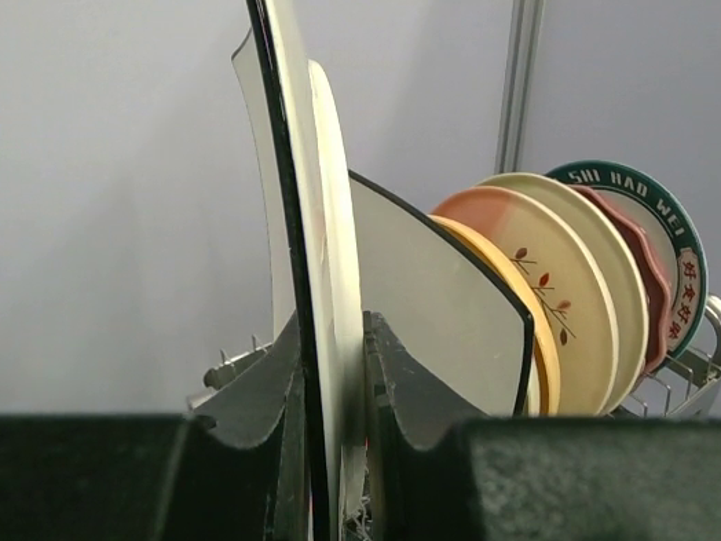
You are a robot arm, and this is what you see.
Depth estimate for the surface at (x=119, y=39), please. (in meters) 0.489 m
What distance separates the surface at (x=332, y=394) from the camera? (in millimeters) 99 mm
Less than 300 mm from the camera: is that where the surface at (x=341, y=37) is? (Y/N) N
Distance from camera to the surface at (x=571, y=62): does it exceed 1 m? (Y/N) N
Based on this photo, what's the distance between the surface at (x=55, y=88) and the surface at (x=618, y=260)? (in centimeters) 49.4 cm
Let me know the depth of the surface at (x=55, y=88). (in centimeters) 47.7 cm
